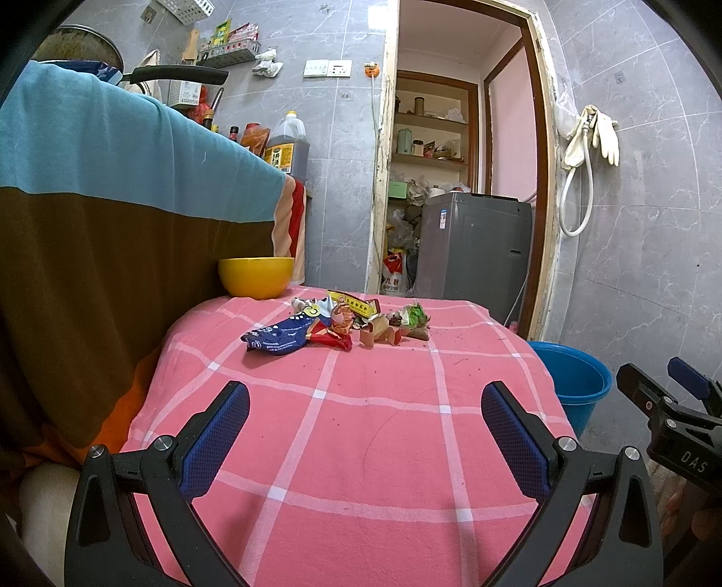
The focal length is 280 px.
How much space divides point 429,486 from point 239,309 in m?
0.309

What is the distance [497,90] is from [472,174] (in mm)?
765

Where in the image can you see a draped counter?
(113, 203)

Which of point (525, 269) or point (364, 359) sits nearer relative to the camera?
point (364, 359)

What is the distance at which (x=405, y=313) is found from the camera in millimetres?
386

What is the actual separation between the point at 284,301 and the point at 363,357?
0.207 m

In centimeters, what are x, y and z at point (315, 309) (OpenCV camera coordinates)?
(-5.9, 0.7, 34.1)

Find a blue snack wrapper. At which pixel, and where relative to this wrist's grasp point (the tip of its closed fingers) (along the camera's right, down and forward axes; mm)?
(280, 336), offset (-84, -2, 142)

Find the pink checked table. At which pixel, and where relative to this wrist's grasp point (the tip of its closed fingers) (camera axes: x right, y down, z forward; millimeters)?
[361,429], offset (-1, 54, 54)

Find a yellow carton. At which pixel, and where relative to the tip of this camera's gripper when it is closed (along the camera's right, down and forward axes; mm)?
(354,305), offset (-10, -34, 246)

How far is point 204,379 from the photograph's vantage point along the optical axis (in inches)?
8.18

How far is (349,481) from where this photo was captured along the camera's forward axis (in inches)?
5.46

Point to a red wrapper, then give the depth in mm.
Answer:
(332,338), 289 mm

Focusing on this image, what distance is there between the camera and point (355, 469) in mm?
149

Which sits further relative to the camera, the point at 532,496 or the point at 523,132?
the point at 523,132

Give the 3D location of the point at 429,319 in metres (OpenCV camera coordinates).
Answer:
(0.099, 0.023, 0.401)

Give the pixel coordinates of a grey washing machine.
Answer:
[474, 253]

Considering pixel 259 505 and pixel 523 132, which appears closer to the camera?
pixel 259 505

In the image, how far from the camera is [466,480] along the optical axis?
139 mm

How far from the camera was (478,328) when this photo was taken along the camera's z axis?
1.243ft

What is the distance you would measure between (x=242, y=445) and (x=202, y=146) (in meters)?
0.295

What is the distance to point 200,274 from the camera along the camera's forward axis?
1.187ft

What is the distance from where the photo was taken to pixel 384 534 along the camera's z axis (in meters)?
0.104
